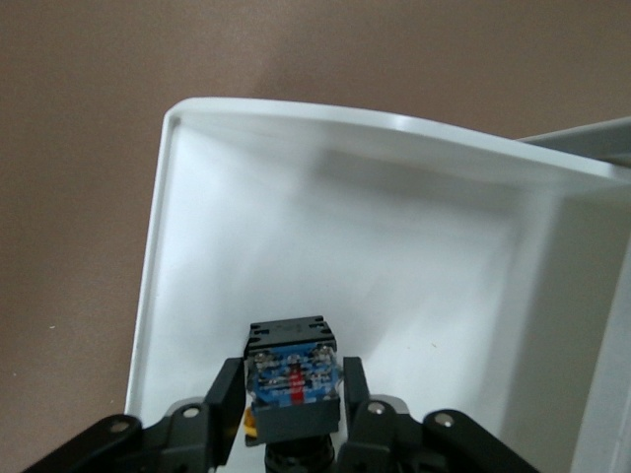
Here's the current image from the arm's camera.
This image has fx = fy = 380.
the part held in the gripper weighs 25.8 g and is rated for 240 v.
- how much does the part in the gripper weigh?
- 25.8 g
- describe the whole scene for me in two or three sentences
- a black gripper is holding a small blocky part with a dark top and a see-through section showing blue and red inside. behind it is a white plastic bin that looks empty, sitting on a brown surface. a bit of something grey pokes out behind the bin on the right.
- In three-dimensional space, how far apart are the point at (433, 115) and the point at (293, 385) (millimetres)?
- About 198 mm.
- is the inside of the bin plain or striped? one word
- plain
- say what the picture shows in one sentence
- a black gripper holds a small black, blue and red component over a white bin on a brown surface.
